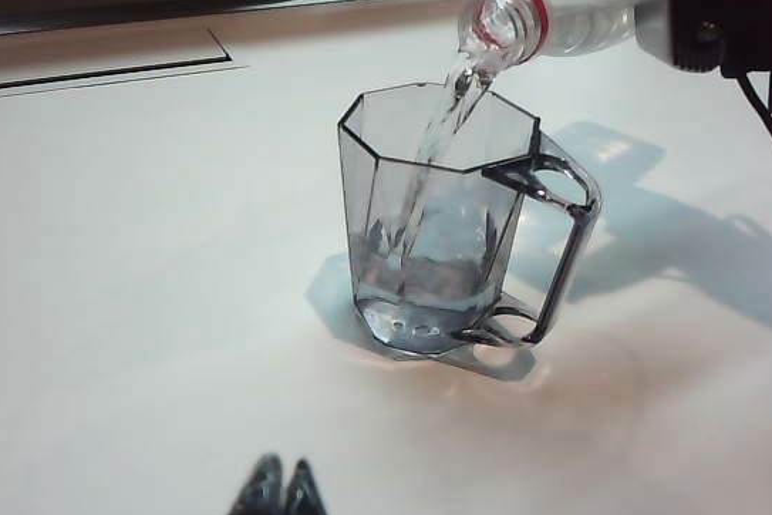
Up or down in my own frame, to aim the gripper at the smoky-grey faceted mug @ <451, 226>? down
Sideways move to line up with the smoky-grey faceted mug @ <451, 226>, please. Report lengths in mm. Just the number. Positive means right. 48
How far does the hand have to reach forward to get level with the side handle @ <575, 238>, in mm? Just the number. 141
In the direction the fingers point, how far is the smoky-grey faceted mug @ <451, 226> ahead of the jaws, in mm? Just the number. 155
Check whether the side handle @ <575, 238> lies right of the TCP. Yes
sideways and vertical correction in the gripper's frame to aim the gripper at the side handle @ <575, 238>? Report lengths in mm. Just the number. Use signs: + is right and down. (91, 39)
